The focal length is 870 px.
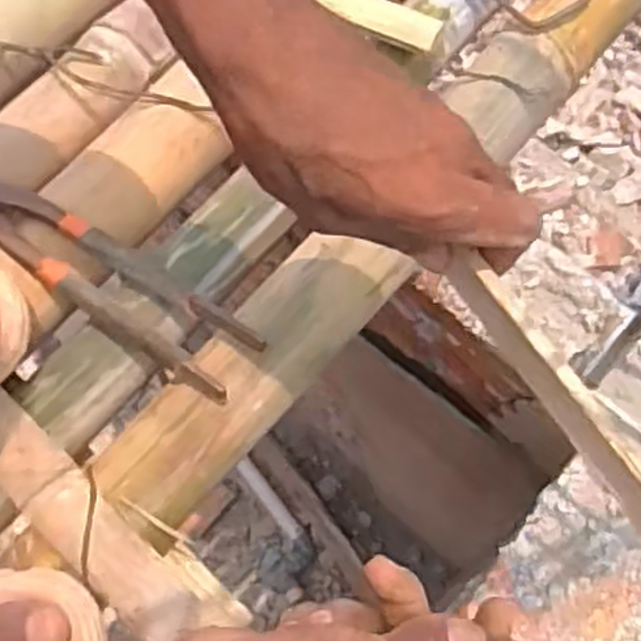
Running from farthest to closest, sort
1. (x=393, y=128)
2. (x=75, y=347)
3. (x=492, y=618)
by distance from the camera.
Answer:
(x=75, y=347)
(x=492, y=618)
(x=393, y=128)

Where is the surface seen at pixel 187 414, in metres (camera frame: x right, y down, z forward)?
(-0.073, 0.052, 0.500)

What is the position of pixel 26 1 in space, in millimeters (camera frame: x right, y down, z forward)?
(-195, -214, 605)

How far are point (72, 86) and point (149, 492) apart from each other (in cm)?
26.5

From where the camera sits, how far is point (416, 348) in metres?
0.779

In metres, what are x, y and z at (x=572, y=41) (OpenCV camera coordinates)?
(0.163, -0.180, 0.544)

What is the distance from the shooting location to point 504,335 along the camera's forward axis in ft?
1.165

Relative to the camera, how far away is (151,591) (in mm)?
475

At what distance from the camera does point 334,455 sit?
2.358 metres

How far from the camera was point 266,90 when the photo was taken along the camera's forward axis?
298 mm

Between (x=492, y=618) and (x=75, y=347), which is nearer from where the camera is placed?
(x=492, y=618)

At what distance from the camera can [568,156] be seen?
2689 mm

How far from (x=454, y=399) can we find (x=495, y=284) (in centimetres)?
45.0

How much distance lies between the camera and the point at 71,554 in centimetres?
48.2

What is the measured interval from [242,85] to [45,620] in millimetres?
302

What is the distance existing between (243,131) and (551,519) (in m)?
0.340

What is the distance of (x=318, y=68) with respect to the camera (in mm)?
303

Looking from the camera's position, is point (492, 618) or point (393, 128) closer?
point (393, 128)

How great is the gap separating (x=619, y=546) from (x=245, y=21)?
39.4 centimetres

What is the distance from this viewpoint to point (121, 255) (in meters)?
0.520

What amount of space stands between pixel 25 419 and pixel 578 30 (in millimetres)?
412

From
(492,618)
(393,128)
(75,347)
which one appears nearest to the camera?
(393,128)
